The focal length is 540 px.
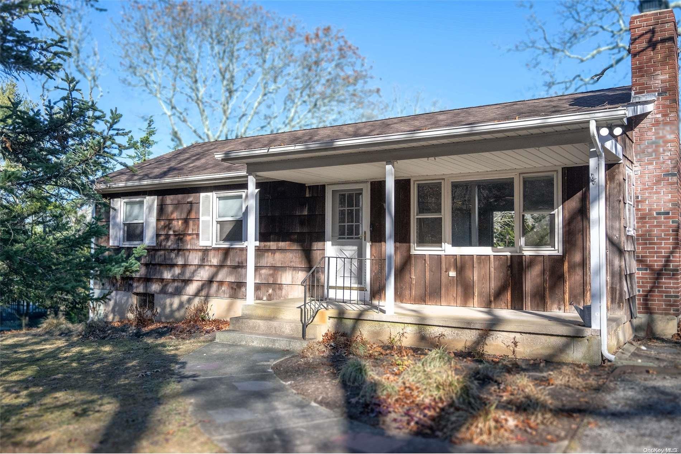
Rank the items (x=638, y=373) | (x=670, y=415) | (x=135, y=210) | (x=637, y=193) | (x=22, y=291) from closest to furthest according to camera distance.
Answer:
(x=670, y=415)
(x=638, y=373)
(x=22, y=291)
(x=637, y=193)
(x=135, y=210)

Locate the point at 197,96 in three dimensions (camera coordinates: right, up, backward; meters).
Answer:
(-6.59, 6.03, -24.78)

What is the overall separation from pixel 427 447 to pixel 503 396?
136cm

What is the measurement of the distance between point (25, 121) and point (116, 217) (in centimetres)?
678

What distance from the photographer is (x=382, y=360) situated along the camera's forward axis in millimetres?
6863

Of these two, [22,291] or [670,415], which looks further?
[22,291]

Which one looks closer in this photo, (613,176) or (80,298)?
(80,298)

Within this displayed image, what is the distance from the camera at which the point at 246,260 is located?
1073 cm

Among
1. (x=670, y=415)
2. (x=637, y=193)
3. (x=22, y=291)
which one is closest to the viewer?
(x=670, y=415)

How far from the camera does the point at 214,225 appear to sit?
11.5m

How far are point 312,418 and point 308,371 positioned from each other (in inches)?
67.3

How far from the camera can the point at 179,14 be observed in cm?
2355

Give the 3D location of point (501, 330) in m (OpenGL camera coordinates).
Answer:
(2.12, -1.36, -7.10)

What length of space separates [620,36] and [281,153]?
16531 mm

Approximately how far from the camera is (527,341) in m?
6.93

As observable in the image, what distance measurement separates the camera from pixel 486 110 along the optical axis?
30.3 feet

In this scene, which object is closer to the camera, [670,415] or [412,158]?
[670,415]

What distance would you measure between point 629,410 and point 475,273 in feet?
13.5

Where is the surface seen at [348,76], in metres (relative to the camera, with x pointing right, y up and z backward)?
(0.36, 7.10, -25.38)

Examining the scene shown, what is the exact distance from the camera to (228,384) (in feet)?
20.1

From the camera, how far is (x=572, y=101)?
27.7 ft

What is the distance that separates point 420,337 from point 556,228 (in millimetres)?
2693

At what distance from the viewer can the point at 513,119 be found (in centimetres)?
681
